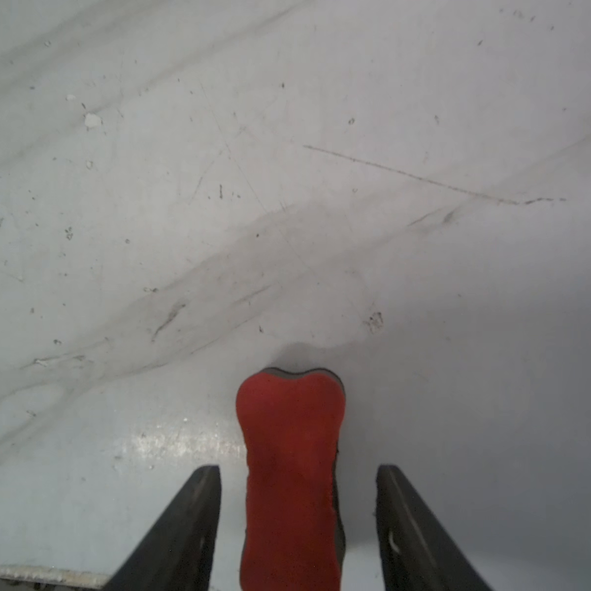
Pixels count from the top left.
Need the left-right offset of the red eraser at pixel (289,460) wrt the fingertips. Reply in plain English.
Answer:
0.003 metres left, roughly.
Along the gripper's pointing direction, how far is the fingertip plane from the red eraser at pixel (289,460)? Reply in plain English.
Answer:
Looks like 0.011 metres.
